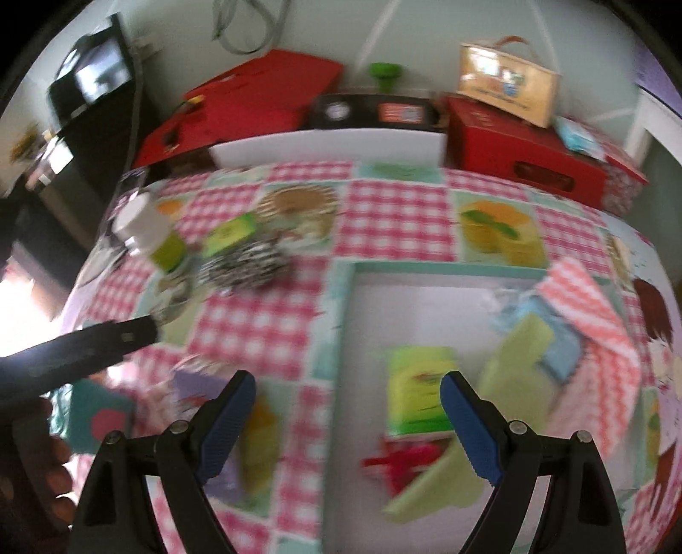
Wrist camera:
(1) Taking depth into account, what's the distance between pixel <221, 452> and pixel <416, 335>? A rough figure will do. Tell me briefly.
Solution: 17 centimetres
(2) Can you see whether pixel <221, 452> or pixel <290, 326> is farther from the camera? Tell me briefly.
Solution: The farther one is pixel <290, 326>.
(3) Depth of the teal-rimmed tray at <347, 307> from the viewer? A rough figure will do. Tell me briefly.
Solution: It's roughly 22 centimetres from the lens.
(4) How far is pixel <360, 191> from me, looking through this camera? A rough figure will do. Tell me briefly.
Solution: 30 centimetres, roughly.
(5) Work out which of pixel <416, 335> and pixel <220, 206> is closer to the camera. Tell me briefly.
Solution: I'd say pixel <416, 335>.
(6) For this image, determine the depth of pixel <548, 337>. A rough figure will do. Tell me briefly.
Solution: About 16 centimetres from the camera.
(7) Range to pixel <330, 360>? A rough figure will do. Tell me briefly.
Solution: Looks like 21 centimetres.
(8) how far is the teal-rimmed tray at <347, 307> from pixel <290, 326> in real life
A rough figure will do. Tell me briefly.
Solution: Around 5 centimetres, point to point.
